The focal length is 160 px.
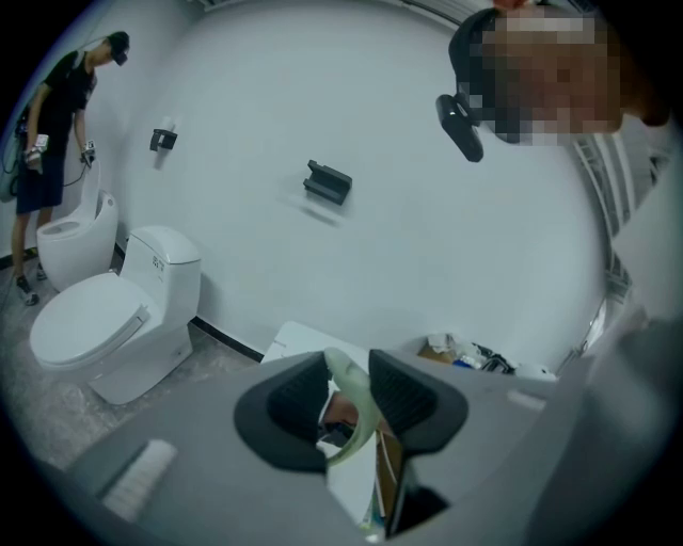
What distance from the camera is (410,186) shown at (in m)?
0.593

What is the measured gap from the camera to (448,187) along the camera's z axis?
58.2 cm

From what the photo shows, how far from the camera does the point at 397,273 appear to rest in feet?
2.284

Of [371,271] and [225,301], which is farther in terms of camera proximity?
[225,301]

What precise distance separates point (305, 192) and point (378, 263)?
43.5 centimetres

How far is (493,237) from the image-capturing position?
2.051 feet

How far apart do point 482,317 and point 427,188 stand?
0.771 metres

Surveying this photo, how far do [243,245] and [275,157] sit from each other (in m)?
0.430

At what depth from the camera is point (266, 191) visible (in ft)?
2.033

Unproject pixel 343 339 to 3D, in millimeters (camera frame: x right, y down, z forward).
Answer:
(-14, 347, 804)

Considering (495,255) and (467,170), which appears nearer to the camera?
(467,170)

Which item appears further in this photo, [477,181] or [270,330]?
[270,330]

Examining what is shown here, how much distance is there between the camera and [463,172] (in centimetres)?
55.7

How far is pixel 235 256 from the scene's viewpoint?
702mm

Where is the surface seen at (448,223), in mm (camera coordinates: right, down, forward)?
(455, -222, 625)

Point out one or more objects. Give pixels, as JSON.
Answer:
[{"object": "pale green brush", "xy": [361, 411]}]

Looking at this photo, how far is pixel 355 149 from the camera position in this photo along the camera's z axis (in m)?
0.562

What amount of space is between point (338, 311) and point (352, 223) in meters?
0.413
